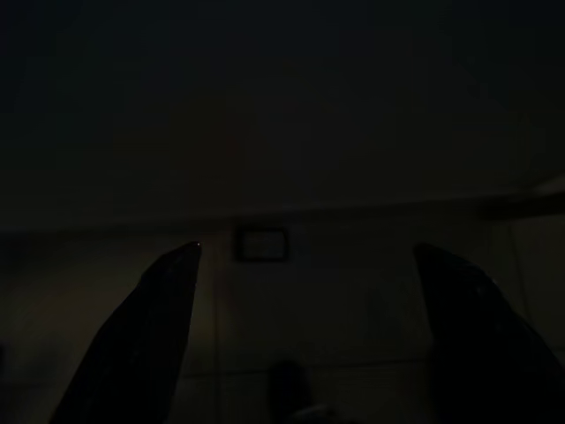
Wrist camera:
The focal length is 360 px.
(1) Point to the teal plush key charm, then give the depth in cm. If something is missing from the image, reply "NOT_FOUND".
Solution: NOT_FOUND
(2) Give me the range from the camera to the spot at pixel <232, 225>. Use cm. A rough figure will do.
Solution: ~68 centimetres
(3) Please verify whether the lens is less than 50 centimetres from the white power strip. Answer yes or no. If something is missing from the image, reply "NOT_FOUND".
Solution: NOT_FOUND
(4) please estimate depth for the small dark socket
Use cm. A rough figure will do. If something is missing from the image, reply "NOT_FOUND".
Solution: ~68 centimetres
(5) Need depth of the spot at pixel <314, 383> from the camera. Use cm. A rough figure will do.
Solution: ~62 centimetres
